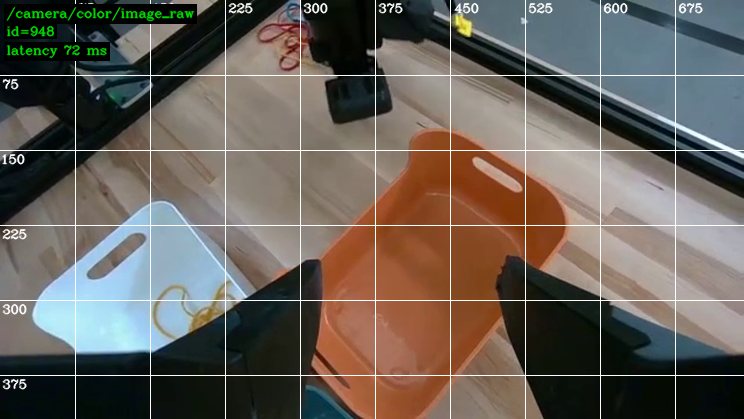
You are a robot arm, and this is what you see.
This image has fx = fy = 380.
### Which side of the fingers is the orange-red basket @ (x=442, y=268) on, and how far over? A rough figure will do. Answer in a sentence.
It's 5 centimetres to the right.

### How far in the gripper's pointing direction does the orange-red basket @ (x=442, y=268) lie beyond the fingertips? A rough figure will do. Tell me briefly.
Roughly 21 centimetres.

